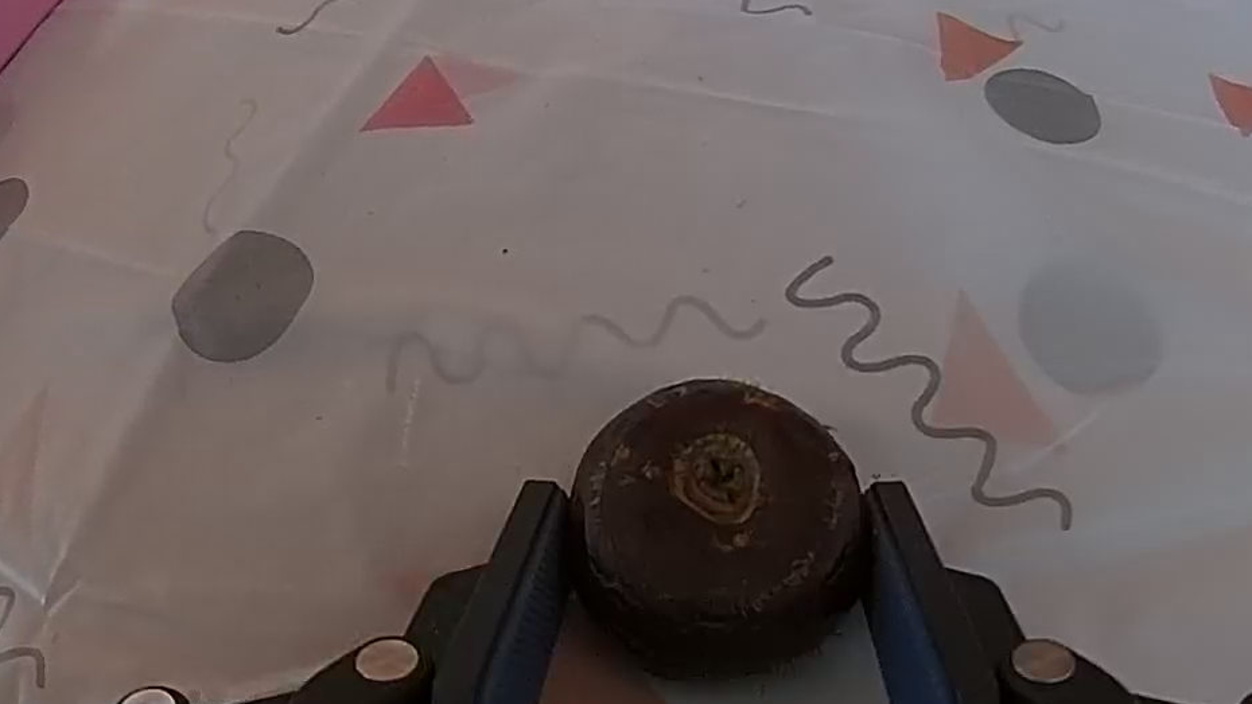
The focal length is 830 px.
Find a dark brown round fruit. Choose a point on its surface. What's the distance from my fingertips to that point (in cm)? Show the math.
Where the fingertips would meet: pixel (717, 510), depth ≈ 12.9 cm
Dark brown round fruit: pixel (718, 518), depth ≈ 10.5 cm
Forward = object depth - fingertip depth = 10.5 - 12.9 = -2.4 cm
Right of the fingertips ≈ 0.0 cm
Down from the fingertips ≈ -0.6 cm
Distance = √(forward² + right² + down²) = √((-2.4)² + 0.0² + (-0.6)²) = 2.5 cm
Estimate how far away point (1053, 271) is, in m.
0.156
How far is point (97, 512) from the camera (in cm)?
11.7
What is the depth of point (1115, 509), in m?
0.124
